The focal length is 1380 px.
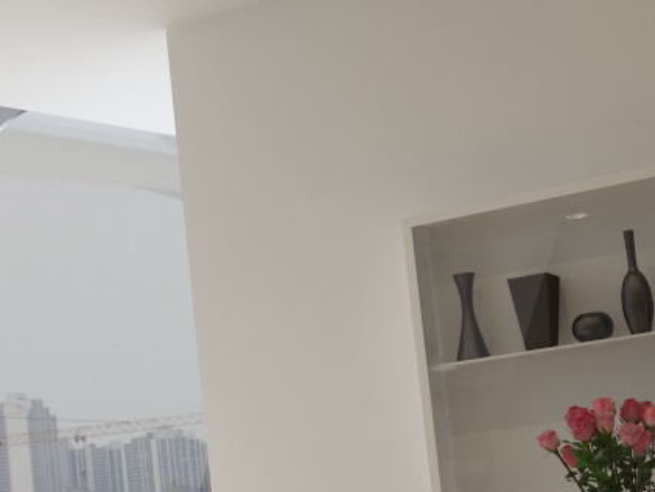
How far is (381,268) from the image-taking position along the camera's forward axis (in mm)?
4402

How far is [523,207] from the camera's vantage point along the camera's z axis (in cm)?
401

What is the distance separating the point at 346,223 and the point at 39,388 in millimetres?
3219

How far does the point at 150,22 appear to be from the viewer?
4825 mm

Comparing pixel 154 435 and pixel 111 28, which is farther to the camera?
pixel 154 435

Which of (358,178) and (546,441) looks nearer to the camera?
(546,441)

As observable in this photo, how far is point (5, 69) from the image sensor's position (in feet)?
16.9

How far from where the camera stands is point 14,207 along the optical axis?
6.96 metres

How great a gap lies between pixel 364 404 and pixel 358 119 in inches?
36.1

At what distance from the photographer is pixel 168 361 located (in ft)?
25.7

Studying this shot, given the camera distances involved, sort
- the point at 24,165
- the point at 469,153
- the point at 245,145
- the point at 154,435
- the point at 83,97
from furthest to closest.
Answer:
the point at 154,435, the point at 24,165, the point at 83,97, the point at 245,145, the point at 469,153

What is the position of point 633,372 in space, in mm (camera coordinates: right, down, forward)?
(850, 351, 3800)

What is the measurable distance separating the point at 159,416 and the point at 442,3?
404cm

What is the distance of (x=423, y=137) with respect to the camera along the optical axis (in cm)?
438

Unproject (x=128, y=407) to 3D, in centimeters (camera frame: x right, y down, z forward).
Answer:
(-111, 89, 763)

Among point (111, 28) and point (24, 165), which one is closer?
point (111, 28)

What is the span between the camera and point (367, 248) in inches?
175

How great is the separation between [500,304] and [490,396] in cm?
27

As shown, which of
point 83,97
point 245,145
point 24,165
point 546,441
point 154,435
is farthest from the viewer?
point 154,435

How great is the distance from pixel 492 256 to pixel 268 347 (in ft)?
3.00

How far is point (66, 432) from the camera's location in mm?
7325

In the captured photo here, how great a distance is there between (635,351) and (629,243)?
0.98ft

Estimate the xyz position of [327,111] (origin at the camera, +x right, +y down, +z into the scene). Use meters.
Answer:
(0.00, -0.44, 4.56)
